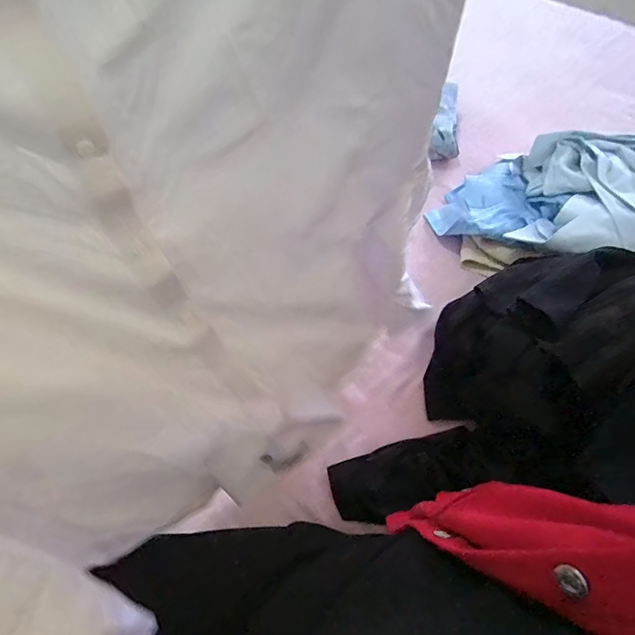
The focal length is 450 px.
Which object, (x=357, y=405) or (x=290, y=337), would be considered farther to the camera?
(x=357, y=405)

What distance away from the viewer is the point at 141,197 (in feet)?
1.115

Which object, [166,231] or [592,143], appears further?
[592,143]

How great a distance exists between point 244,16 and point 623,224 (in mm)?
608

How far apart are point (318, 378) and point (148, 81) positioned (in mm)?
343

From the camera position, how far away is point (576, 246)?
0.665 metres

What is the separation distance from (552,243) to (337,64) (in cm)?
48.9

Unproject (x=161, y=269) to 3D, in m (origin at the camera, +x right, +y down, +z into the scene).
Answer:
(-0.131, -0.038, 0.383)

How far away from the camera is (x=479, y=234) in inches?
29.83

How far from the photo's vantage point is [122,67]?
0.916 feet

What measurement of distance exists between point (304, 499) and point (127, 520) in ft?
0.827

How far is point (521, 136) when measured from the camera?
1.275 m

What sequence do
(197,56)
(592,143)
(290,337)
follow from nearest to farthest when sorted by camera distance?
(197,56) < (290,337) < (592,143)

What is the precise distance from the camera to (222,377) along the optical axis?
46.8cm

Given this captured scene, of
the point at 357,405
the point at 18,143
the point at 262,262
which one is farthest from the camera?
the point at 357,405

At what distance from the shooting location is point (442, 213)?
0.840 meters

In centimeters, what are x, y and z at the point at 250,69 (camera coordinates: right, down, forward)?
(-4.4, -16.0, 31.0)

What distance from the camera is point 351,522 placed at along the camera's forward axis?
0.574m

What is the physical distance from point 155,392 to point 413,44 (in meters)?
0.355

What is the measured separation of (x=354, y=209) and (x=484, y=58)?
3.751 ft

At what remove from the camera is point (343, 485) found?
60.2 centimetres

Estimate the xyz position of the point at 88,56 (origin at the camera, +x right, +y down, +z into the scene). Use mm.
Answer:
(-127, -143, 264)

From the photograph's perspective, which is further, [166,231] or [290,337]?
[290,337]
